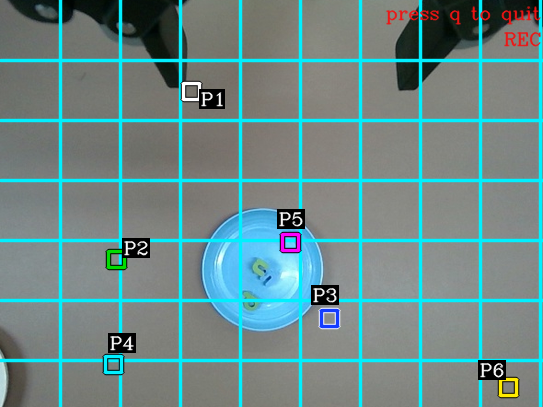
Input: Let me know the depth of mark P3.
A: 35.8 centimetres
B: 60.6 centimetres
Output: B
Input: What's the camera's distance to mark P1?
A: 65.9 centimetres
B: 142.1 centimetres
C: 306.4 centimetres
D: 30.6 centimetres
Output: A
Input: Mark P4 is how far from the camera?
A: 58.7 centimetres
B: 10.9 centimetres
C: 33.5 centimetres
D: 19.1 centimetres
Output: A
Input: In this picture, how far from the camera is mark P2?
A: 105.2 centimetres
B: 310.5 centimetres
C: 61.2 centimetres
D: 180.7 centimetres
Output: C
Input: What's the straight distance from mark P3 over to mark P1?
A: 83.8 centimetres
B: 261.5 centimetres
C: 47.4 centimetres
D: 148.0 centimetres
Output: C
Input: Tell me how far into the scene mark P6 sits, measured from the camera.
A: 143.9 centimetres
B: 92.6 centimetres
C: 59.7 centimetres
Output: C
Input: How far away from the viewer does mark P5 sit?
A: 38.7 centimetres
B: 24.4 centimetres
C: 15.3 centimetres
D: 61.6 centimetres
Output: D
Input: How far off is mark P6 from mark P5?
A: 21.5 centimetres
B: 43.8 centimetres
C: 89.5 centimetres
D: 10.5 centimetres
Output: B
